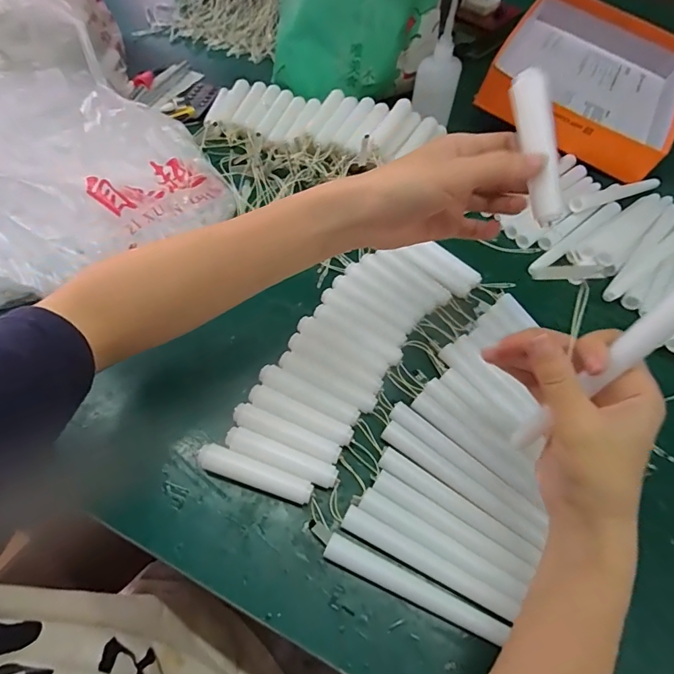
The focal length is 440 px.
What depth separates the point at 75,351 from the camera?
285 mm

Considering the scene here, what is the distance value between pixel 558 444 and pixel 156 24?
88.3cm

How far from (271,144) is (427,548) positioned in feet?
1.561

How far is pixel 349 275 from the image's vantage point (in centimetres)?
43.4

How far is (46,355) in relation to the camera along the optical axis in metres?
0.267

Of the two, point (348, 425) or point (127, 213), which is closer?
point (348, 425)

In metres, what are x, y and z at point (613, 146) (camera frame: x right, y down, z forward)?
(0.321, -0.221, 0.511)

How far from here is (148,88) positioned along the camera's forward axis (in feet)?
2.102

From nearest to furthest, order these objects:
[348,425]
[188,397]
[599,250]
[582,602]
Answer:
[582,602] < [348,425] < [188,397] < [599,250]

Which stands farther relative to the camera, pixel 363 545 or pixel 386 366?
pixel 386 366

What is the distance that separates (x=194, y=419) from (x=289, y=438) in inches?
4.17

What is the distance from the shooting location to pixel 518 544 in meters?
0.308

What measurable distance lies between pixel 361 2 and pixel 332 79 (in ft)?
0.319

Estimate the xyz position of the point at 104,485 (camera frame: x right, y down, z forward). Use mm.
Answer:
(-190, 122, 360)

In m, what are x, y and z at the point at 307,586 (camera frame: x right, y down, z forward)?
(-0.020, 0.171, 0.301)

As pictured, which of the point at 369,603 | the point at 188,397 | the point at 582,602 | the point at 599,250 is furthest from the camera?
the point at 599,250

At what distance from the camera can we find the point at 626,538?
0.706ft

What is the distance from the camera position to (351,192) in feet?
0.924

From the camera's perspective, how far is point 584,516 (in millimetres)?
229

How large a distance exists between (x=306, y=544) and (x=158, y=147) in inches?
16.36

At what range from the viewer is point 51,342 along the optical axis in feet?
0.881

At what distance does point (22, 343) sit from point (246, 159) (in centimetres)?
37.1

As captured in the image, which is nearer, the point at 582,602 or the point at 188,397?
the point at 582,602
